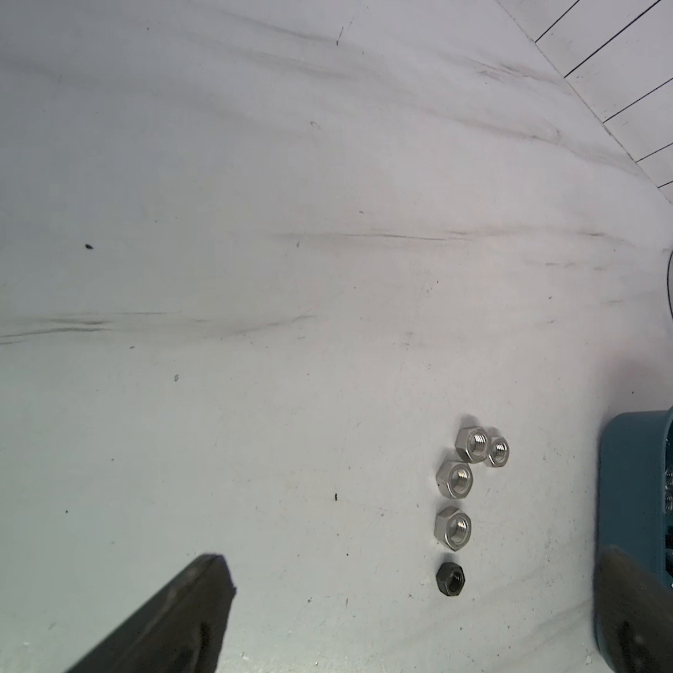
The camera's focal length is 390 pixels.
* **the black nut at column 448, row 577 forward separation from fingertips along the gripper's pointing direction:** 11.0 cm
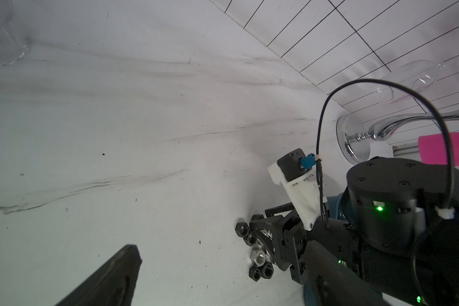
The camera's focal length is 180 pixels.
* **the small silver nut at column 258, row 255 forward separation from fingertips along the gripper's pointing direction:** 13.6 cm
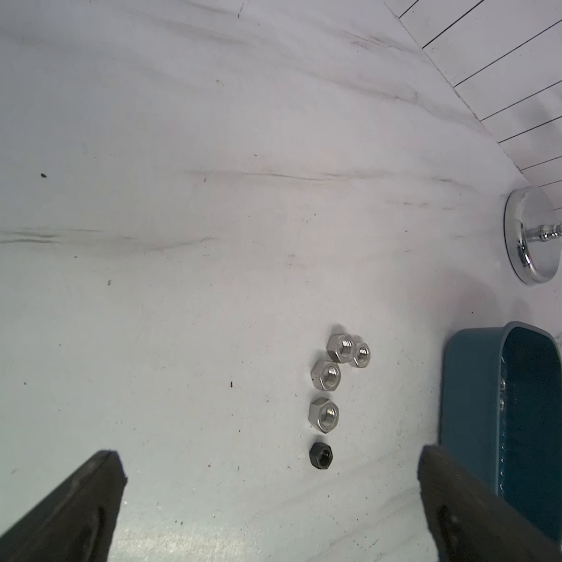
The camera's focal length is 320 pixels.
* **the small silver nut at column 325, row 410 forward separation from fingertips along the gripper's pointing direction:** 14.2 cm
